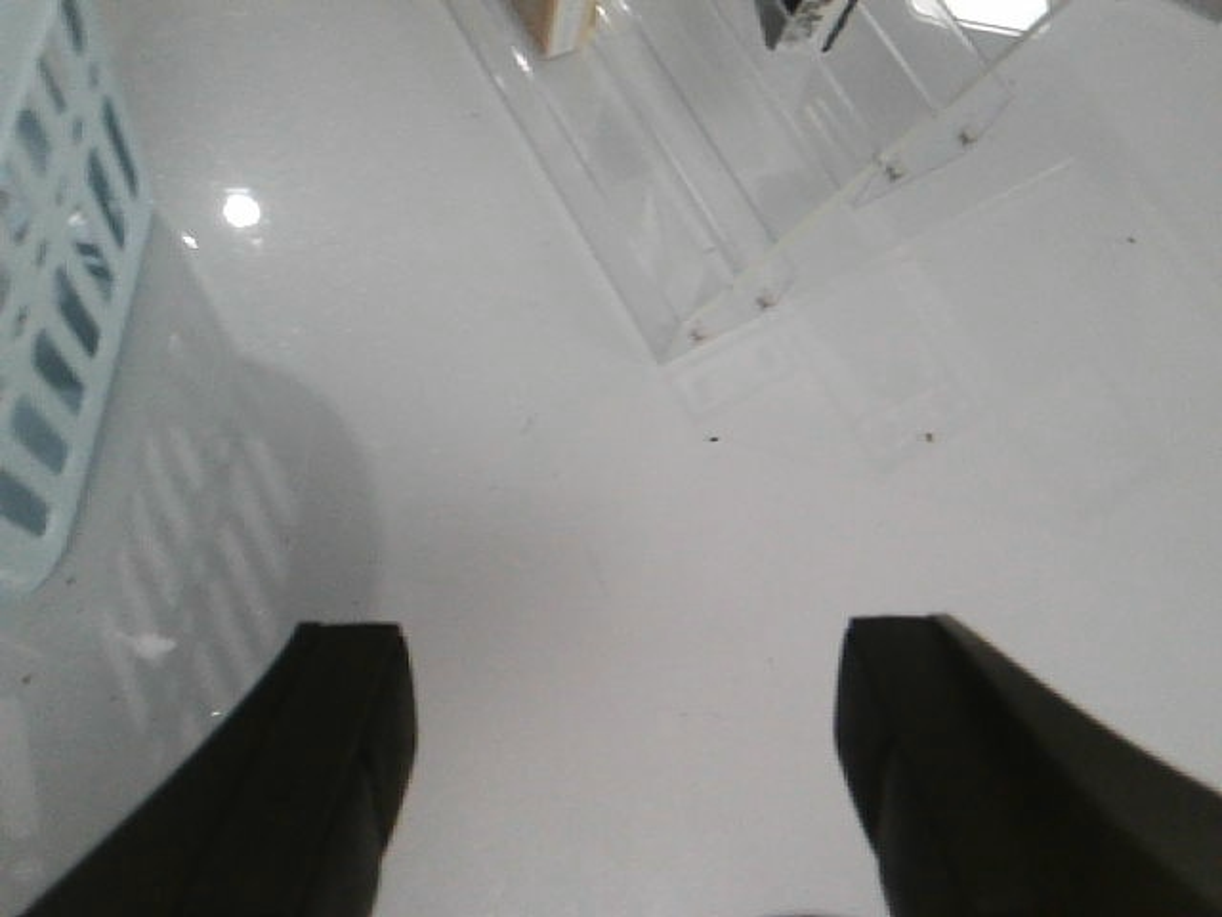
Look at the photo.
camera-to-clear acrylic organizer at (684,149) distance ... 16 inches
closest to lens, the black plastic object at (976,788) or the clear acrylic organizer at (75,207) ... the black plastic object
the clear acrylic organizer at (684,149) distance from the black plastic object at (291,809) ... 14 inches
